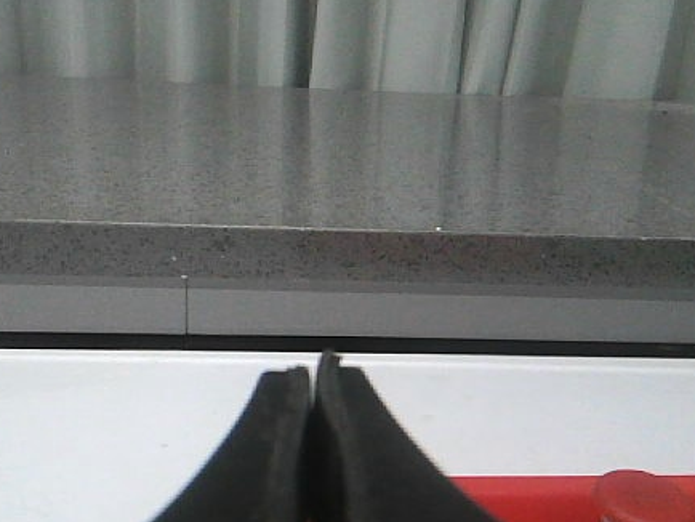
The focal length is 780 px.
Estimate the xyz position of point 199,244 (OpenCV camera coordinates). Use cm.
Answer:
(-10.4, -1.2, 54.7)

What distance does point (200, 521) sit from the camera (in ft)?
0.24

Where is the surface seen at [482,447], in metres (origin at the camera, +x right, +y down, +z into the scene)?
(0.082, 0.114, 0.489)

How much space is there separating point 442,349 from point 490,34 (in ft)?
2.06

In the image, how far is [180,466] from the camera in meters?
0.45

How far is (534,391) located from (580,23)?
716 millimetres

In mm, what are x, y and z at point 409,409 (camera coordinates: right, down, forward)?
(41, 98, 525)

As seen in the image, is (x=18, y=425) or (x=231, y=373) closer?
(x=18, y=425)

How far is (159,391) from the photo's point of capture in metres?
0.53

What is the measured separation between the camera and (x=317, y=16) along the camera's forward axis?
1057mm

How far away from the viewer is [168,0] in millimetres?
1029

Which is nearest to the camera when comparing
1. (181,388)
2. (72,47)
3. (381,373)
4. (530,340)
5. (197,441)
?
(197,441)

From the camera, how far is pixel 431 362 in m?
0.58

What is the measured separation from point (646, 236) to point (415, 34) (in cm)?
61.0

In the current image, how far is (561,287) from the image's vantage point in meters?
0.58

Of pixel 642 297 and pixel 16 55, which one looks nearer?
pixel 642 297

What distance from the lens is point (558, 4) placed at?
1.10 metres

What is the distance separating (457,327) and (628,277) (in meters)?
0.13

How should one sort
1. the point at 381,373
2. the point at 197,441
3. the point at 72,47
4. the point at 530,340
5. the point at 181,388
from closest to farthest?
the point at 197,441, the point at 181,388, the point at 381,373, the point at 530,340, the point at 72,47

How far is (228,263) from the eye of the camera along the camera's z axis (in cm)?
55.4

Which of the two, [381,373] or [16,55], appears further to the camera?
[16,55]

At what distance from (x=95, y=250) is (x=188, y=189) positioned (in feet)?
0.34

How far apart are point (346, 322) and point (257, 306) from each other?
0.224 ft
